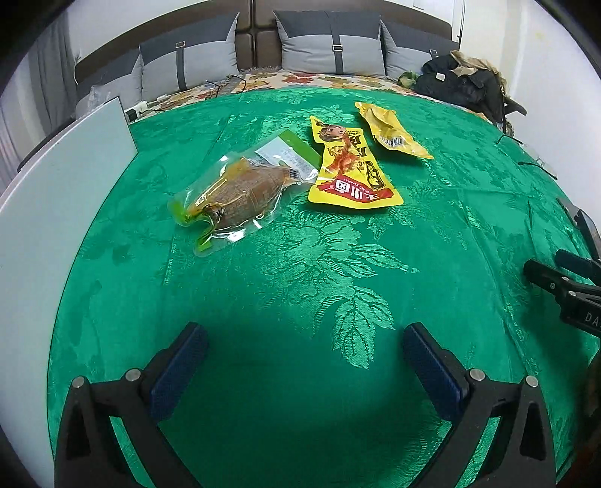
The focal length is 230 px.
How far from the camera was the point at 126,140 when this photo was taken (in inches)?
8.53

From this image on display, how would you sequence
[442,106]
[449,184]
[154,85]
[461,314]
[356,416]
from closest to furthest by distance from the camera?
[356,416]
[461,314]
[449,184]
[442,106]
[154,85]

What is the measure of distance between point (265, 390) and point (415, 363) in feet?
0.234

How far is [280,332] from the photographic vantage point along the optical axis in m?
0.113

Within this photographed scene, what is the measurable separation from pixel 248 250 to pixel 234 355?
6.6 cm

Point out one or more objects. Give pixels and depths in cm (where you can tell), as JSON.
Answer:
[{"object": "clear pouch", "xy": [240, 190]}, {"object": "yellow packet", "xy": [349, 169], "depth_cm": 16.9}, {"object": "white box", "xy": [64, 195]}, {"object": "green cloth", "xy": [301, 270], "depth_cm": 13.5}]

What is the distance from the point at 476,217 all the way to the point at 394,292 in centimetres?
12.4

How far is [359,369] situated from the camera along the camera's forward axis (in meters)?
0.101

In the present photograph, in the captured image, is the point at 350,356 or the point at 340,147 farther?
the point at 340,147

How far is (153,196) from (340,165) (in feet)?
0.566

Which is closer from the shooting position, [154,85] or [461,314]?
[461,314]

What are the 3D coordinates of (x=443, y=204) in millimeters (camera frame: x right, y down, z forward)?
(122, -46, 172)

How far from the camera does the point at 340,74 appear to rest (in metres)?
0.883

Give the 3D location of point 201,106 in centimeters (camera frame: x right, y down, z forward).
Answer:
(-20.2, -30.0, 35.4)

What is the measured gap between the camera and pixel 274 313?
11.9 centimetres

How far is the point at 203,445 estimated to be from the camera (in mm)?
75

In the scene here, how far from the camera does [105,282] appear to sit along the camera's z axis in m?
0.127

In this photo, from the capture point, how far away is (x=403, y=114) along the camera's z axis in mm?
317
